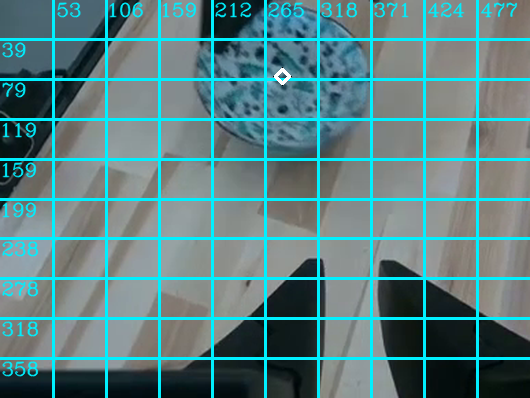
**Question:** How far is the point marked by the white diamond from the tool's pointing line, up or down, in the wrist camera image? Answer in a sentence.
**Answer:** Nudge it 0.025 m up.

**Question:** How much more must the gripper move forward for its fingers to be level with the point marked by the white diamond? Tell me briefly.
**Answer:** Still 0.263 m.

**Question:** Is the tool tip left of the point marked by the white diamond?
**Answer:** no

